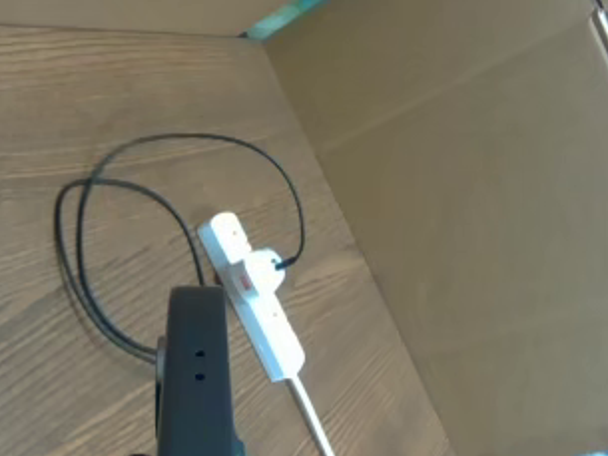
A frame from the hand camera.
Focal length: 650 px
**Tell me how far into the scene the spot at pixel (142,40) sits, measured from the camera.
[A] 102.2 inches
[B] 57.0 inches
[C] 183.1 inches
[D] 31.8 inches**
[D] 31.8 inches

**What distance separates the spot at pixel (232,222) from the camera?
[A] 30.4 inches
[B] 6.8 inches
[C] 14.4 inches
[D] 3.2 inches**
[A] 30.4 inches

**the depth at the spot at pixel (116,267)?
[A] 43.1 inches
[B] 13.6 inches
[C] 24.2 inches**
[C] 24.2 inches

